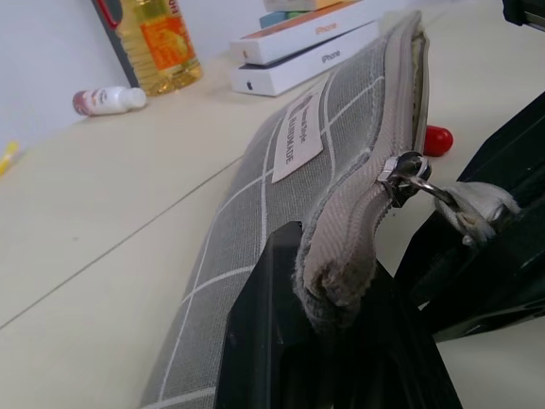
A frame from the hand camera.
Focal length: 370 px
If you stretched a string from the surface at (52, 294) straight to the surface at (148, 7), how long would it be? (in inches) Answer in JSON. -> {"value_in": 17.0}
Is the surface at (218, 280) further back in the scene than the surface at (516, 191)? Answer in JSON. -> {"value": true}
the surface at (485, 189) or the surface at (148, 7) nearer to camera
Answer in JSON. -> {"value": "surface at (485, 189)"}
Estimate how far from the lens the surface at (52, 294) is. (in inches) Answer in JSON. -> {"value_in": 8.5}
Where along the depth axis is the surface at (162, 100), counting from the camera? (in inches) Answer in JSON. -> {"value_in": 21.1}
For this image, determine the depth of the surface at (248, 254). (in inches) Answer in JSON. -> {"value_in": 4.7}
So how far is the surface at (248, 254) from the surface at (162, 100)? (in inches) Answer in JSON. -> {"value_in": 18.6}
Distance between the surface at (516, 191) and the surface at (218, 280) please
(in inches) Answer in JSON. -> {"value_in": 3.4}
